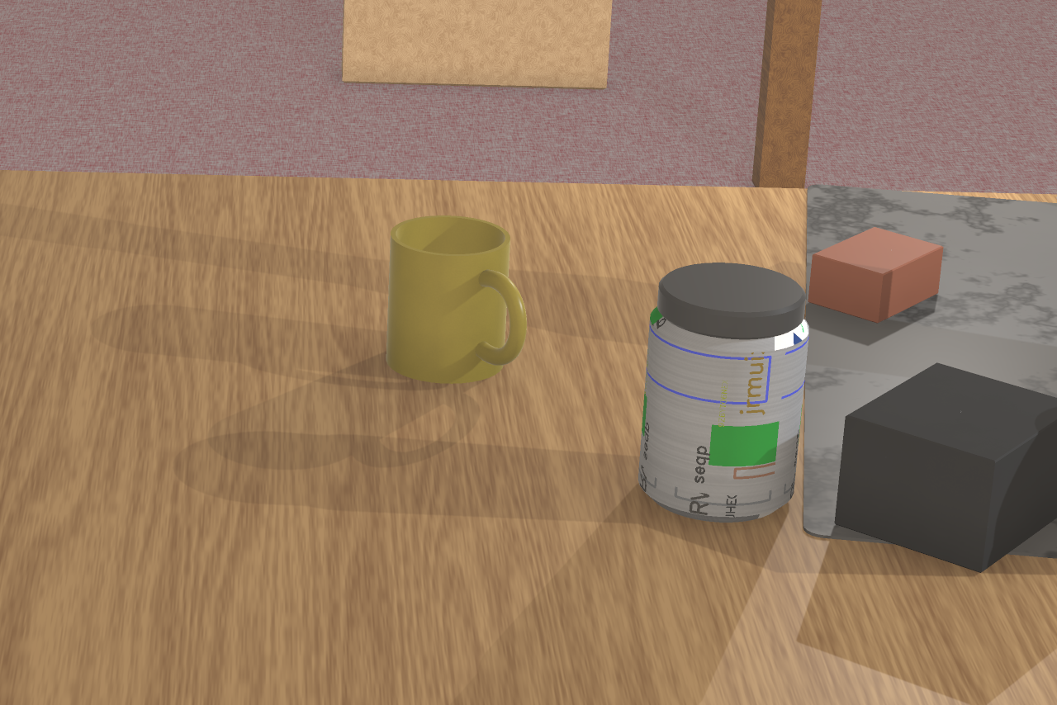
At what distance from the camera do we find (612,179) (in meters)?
3.996

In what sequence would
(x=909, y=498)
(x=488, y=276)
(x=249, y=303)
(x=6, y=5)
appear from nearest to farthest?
(x=909, y=498), (x=488, y=276), (x=249, y=303), (x=6, y=5)

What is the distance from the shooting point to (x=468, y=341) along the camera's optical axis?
1.621m

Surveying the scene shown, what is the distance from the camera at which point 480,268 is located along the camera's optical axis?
1.607 meters

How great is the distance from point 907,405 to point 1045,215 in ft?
1.754

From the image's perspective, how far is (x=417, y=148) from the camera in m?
4.083

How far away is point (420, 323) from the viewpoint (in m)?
1.617

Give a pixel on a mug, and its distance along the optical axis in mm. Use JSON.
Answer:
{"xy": [452, 300], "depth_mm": 1609}

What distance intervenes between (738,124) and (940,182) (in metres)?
0.363

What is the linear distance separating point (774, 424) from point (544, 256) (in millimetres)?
412

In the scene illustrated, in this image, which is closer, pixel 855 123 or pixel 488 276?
pixel 488 276

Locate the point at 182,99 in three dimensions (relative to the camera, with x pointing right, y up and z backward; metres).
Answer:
(-0.520, 0.381, -4.244)

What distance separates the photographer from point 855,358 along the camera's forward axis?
1.693 meters

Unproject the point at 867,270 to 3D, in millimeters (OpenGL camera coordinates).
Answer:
(209, 51, -1743)

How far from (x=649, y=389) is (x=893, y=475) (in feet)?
0.439

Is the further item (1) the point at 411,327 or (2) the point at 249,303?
(2) the point at 249,303

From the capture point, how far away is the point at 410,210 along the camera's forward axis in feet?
6.252

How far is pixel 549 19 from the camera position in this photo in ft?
14.282
